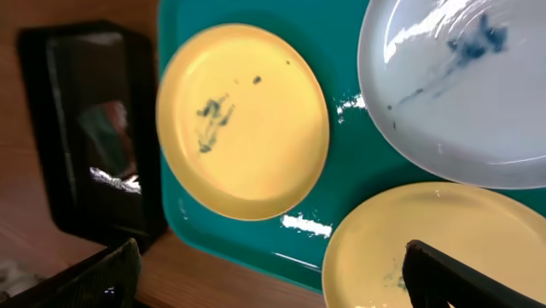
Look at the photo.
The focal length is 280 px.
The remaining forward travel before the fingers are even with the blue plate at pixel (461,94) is 13.0 centimetres.
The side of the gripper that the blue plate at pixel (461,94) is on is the right.
